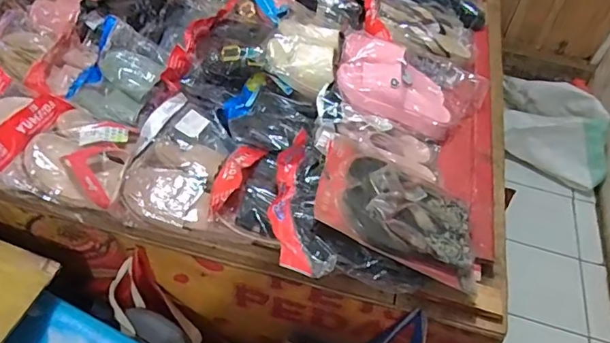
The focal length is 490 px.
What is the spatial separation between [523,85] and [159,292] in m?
1.812

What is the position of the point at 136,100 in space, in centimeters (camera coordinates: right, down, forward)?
(-33.0, -13.9, 95.5)

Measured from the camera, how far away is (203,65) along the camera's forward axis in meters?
1.005

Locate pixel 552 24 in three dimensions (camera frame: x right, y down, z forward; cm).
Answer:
(114.9, -68.1, 226.8)

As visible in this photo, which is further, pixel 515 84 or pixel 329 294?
pixel 515 84

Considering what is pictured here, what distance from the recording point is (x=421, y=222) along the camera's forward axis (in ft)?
2.576

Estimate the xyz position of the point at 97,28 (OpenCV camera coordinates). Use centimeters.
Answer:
(-45.0, -31.0, 105.7)

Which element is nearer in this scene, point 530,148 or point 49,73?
point 49,73

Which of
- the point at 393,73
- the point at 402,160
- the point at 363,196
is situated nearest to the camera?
the point at 363,196

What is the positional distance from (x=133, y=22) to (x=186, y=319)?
2.102ft

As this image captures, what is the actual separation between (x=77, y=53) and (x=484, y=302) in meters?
0.910

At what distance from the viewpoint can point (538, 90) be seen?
204.8 cm

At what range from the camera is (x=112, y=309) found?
2.894 ft

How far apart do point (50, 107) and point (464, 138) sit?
2.596 ft

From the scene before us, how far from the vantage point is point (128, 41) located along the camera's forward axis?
1.013 m

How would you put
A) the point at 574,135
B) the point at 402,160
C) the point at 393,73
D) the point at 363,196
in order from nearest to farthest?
the point at 363,196
the point at 402,160
the point at 393,73
the point at 574,135

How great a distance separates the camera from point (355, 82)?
96.3cm

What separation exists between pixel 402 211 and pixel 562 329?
1097mm

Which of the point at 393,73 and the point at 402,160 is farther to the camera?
the point at 393,73

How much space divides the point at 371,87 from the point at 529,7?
1.707 metres

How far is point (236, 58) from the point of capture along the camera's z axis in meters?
0.995

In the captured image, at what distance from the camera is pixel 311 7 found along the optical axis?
44.77 inches

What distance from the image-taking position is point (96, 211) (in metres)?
0.777
